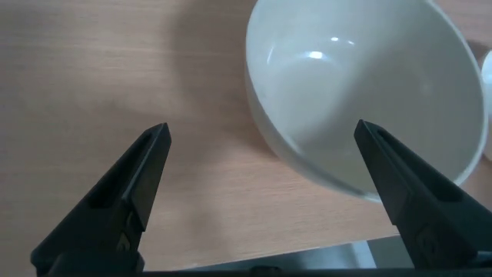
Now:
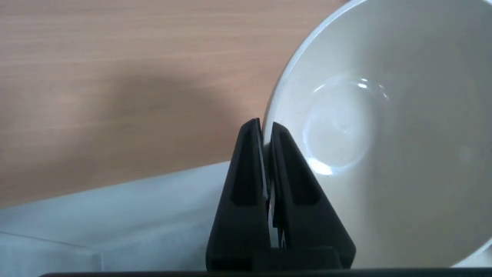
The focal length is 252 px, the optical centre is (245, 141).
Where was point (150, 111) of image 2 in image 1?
[218, 153]
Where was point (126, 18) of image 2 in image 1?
out of view
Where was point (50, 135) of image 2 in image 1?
[63, 180]
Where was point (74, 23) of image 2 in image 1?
out of view
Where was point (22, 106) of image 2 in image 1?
[25, 125]
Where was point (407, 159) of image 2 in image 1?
out of view
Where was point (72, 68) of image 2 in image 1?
[106, 63]
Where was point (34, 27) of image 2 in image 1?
out of view
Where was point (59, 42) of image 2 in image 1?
[90, 16]
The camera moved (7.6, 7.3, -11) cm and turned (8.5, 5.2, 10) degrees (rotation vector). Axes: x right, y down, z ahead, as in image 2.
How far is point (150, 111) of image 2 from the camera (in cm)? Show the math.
Match in image 1: (218, 153)
Lens distortion: small
Corrected for the turn = (218, 153) rotated by (-8.5, -5.2, -10) degrees = (200, 198)
Parallax in y = 198 - 111 = 87 px
Pixels from centre = 198 - 141 = 57 px
Depth = (focal length · move down - pixels from centre · move ahead) / parallax = (252 · 7.3 - 57 · (-11)) / 87 = (1839.6 - (-627)) / 87 = 2466.6 / 87 = 28.4 cm
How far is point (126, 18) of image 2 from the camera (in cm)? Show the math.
Match in image 1: out of view, so can't triangulate
Depth ≈ 32.4 cm
